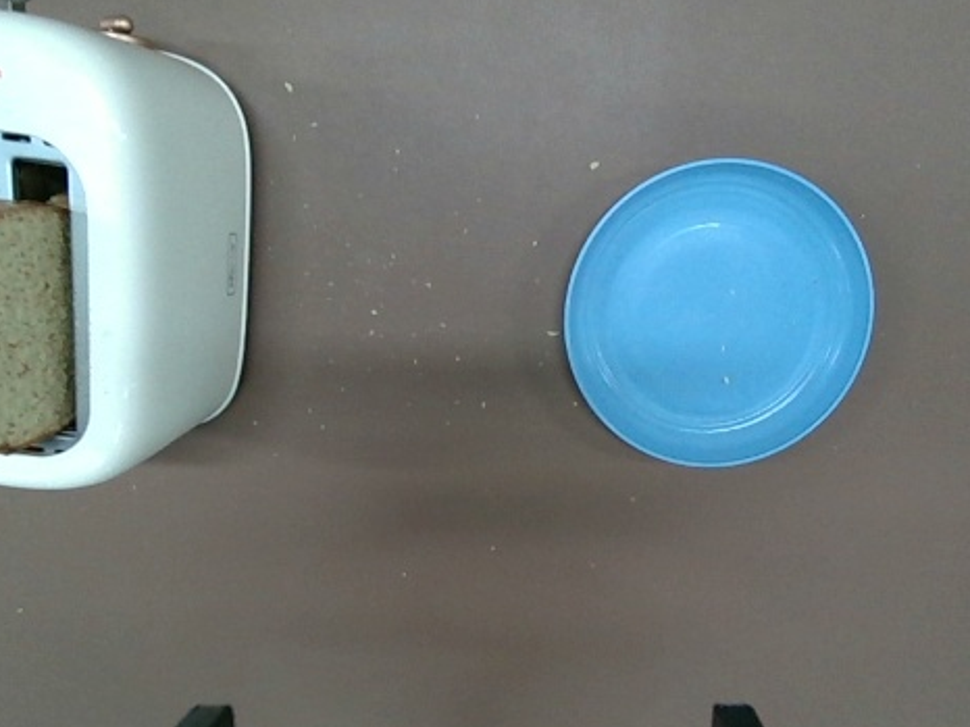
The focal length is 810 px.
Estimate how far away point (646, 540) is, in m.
0.58
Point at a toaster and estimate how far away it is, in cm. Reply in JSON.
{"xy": [17, 105], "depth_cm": 35.0}
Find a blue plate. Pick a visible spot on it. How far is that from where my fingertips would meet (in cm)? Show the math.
Where the fingertips would meet: pixel (476, 722), depth ~ 16.4 cm
Blue plate: pixel (721, 288), depth ~ 52.9 cm
Forward = object depth - fingertip depth = 52.9 - 16.4 = 36.5 cm
Right of the fingertips ~ 13.8 cm
Down from the fingertips ~ -14.7 cm
Total distance = sqrt(forward**2 + right**2 + down**2) = sqrt(36.5**2 + 13.8**2 + (-14.7)**2) = 41.7 cm
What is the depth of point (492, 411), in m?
0.56
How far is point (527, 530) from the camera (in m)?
0.58
